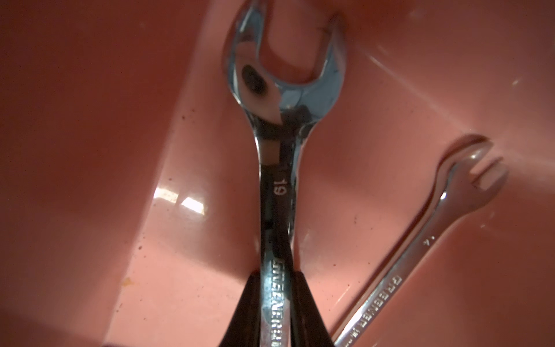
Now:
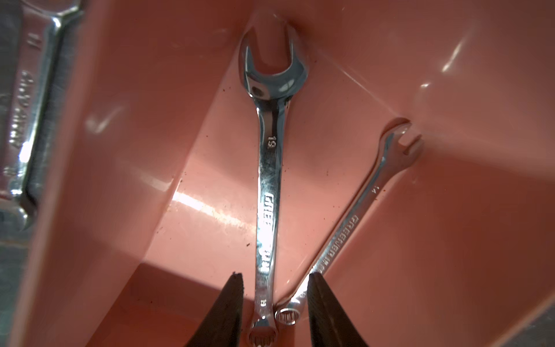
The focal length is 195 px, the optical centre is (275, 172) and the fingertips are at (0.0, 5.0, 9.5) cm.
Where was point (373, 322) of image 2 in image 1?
out of view
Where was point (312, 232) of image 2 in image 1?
[332, 297]
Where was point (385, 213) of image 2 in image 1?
[438, 270]
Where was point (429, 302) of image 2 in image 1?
out of view
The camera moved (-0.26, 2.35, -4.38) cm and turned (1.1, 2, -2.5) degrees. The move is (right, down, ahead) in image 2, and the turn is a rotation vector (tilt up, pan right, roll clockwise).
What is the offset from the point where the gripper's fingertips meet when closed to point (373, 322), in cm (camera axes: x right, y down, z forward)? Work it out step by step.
Same point in image 1: out of view, so can't triangulate
Depth ≈ 12.3 cm
Right of the camera ≈ 6.2 cm
Down from the camera ≈ 8.9 cm
Offset = (right, down, depth) − fingertips = (6.2, 8.9, 12.3) − (0.0, 5.0, 9.5) = (6.2, 3.9, 2.8) cm
If I closed now, would that point be between the fingertips? no
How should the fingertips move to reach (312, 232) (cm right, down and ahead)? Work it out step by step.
Same point in image 1: (332, 297)
Lens distortion: small
Corrected for the turn = (332, 297) rotated by (-1.1, -2, 2.5) degrees = (320, 303)
Shift in y = 303 − 232 = 71 px
Pixels from centre = 303 − 172 = 131 px
Depth = (focal length × move down − pixels from centre × move ahead) ÷ shift = (195 × 2.35 − 131 × (-4.38)) ÷ 71 = (458.25 − (-573.78)) ÷ 71 = 1032.03 ÷ 71 = 14.5 cm
Right of the camera ≈ 2.8 cm
Down from the camera ≈ 4.2 cm
Offset = (right, down, depth) − fingertips = (2.8, 4.2, 14.5) − (0.0, 5.0, 9.5) = (2.8, -0.8, 5.0) cm
If I closed now, would that point be between the fingertips? no
